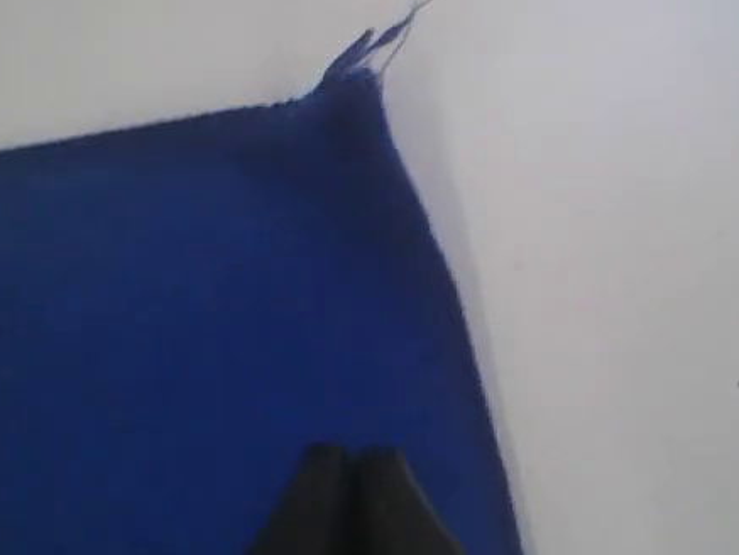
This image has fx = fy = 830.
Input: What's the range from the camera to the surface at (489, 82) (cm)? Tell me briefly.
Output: Looks like 27.7 centimetres.
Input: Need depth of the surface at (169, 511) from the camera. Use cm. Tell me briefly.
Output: Roughly 23.5 centimetres from the viewpoint.
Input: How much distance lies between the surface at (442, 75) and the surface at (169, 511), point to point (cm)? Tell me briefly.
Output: 16.2 centimetres or so.
